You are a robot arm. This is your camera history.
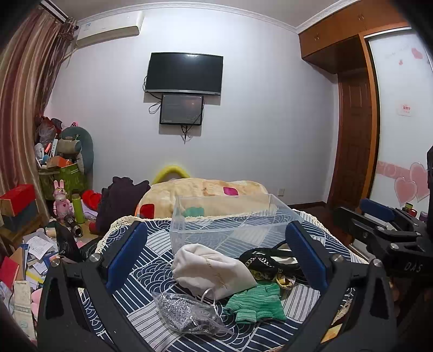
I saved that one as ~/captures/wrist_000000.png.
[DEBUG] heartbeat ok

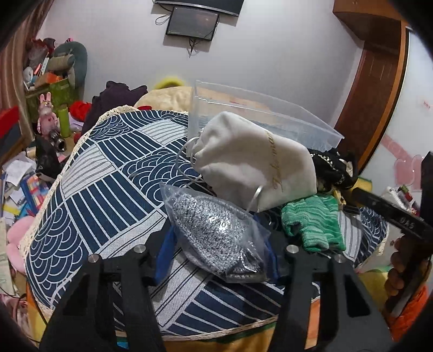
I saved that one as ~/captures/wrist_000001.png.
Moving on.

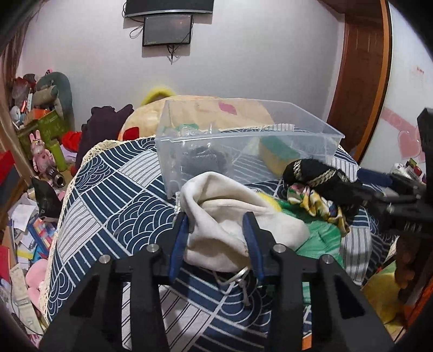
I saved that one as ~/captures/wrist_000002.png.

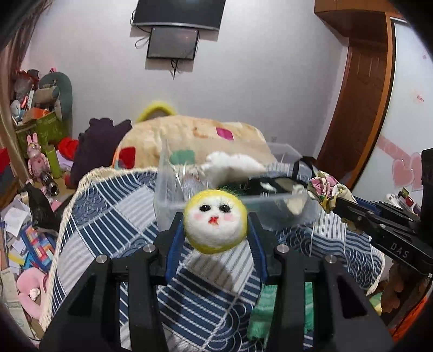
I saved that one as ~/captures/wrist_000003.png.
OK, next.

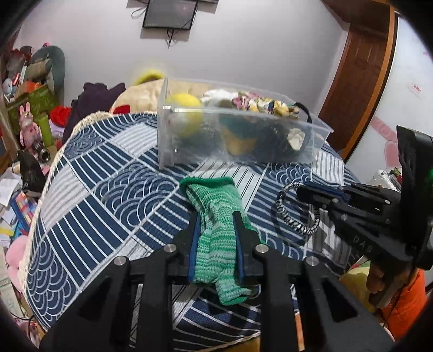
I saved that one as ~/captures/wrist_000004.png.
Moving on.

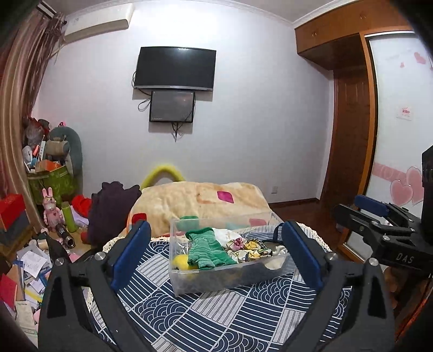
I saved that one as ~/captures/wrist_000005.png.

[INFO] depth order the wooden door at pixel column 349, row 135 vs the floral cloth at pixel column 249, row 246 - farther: The wooden door
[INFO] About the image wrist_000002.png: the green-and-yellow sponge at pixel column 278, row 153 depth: 0.2 m
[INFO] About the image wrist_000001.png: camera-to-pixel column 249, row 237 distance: 0.1 m
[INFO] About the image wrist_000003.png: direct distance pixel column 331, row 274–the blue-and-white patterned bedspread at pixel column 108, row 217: 0.3 m
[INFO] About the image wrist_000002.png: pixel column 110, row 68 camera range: 1.0 m
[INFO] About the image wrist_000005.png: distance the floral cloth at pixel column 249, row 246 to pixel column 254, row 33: 2.0 m
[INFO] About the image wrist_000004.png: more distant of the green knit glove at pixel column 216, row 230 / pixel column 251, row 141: Pixel column 251, row 141
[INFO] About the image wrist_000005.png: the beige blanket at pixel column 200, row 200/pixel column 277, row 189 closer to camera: The beige blanket at pixel column 200, row 200
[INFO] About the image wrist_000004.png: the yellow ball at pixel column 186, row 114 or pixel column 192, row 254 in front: Pixel column 192, row 254
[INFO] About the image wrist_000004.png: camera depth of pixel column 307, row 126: 0.2 m
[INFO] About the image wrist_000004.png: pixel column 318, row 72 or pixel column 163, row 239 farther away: Pixel column 318, row 72
